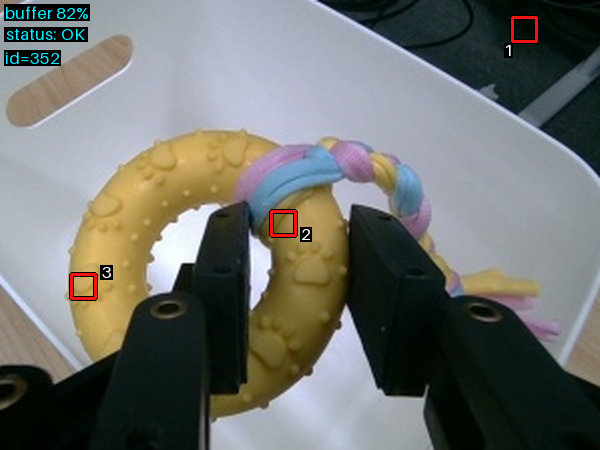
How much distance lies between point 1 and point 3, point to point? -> Estimated: 1.804 metres.
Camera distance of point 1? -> Somewhere near 1.553 metres.
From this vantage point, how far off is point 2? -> Roughly 0.093 metres from the viewpoint.
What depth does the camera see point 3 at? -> The depth is 0.093 metres.
